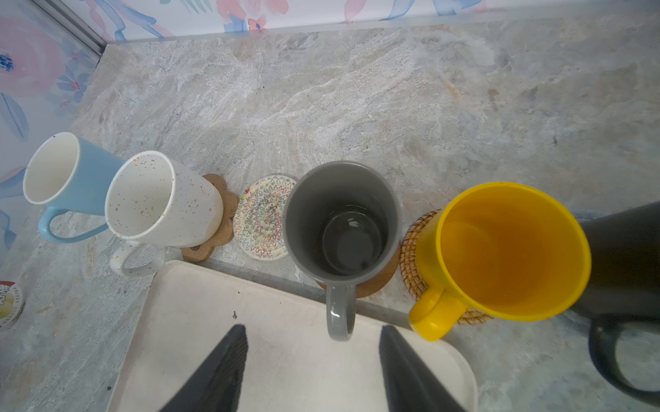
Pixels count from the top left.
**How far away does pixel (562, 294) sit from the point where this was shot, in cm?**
approx. 13.6 cm

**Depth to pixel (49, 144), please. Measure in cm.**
approx. 27.7 cm

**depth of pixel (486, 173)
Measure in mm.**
approx. 255 mm

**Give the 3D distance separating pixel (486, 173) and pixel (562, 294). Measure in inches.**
approx. 6.0 in

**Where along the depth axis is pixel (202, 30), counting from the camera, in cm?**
approx. 45.7 cm

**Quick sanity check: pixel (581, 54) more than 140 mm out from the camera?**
yes

